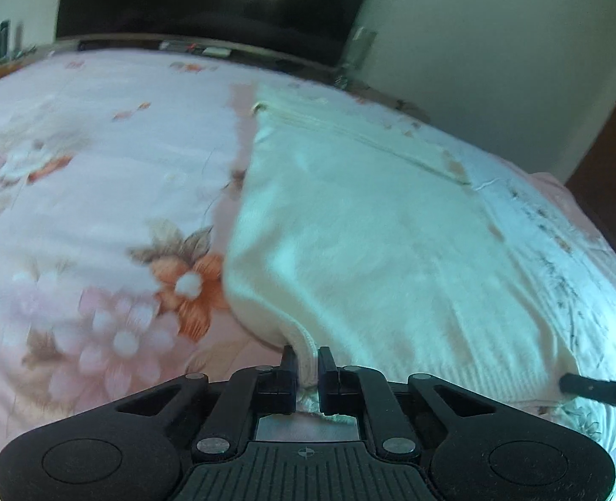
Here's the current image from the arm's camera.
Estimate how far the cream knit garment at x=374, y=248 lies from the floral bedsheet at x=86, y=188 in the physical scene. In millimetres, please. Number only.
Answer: 243
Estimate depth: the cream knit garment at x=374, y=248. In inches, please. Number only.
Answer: 10.3
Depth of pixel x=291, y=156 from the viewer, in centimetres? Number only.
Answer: 33.7
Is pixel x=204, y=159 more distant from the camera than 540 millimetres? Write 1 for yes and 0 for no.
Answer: 0
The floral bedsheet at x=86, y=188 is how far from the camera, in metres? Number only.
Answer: 0.204
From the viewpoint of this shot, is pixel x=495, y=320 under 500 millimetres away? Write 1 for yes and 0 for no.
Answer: 1
